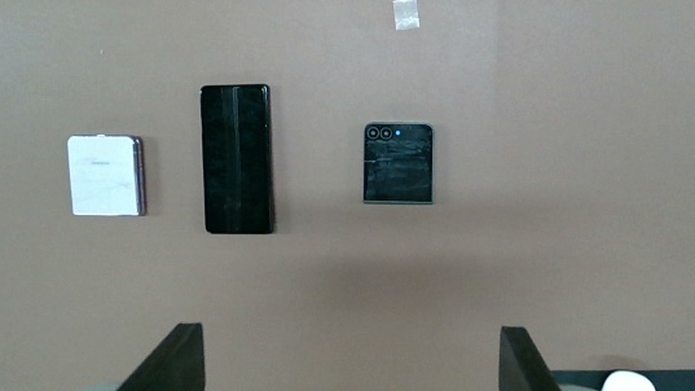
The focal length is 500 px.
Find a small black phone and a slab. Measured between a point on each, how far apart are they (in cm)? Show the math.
Small black phone: pixel (397, 165), depth ≈ 51.9 cm
Slab: pixel (237, 158), depth ≈ 52.4 cm
Difference across the image ≈ 16.8 cm
Depth difference = 52.4 − 51.9 = 0.5 cm
Straight-line distance = √(difference across the image² + depth difference²) = √(16.8² + 0.5²) = 16.8 cm
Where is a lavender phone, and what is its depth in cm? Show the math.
Position in the image: (105, 175)
Opposite edges: (105, 135), (108, 217)
Apparent size = √((108 − 105)² + (217 − 135)²) = 82 px
Physical size ≈ 8.7 cm
Distance = focal length × physical size / apparent size = 500 × 8.7 / 82 = 53.0 cm
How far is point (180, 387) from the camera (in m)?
0.133
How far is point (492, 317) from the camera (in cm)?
53.3
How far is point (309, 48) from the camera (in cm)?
51.8
